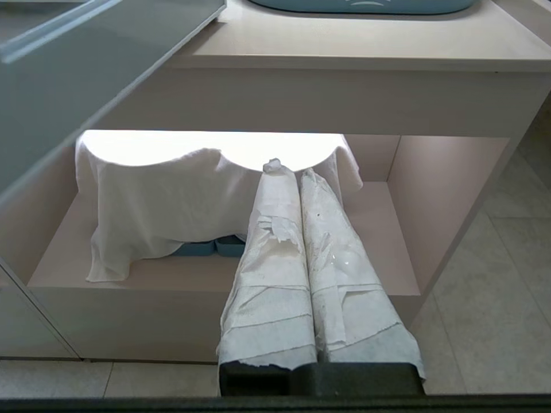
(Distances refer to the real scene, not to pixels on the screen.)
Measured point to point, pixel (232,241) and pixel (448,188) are 42.7 cm apart.
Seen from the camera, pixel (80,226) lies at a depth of 85.4 cm.
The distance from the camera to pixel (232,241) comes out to 79.1 cm.
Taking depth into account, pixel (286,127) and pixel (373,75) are 11.8 cm apart.
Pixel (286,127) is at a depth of 47.0 cm.
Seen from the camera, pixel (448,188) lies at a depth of 65.0 cm.
